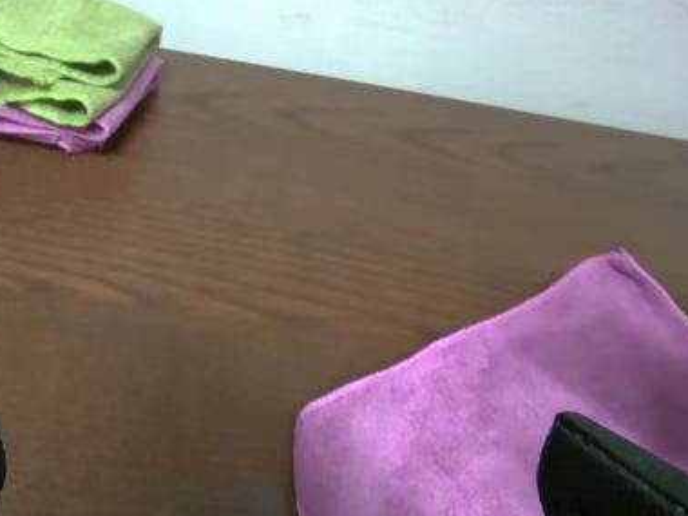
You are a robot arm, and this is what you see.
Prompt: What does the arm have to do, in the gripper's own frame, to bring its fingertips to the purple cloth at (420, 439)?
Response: Right: 7.4 centimetres, down: 13.9 centimetres, forward: 13.8 centimetres

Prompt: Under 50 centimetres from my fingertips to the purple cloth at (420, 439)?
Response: Yes

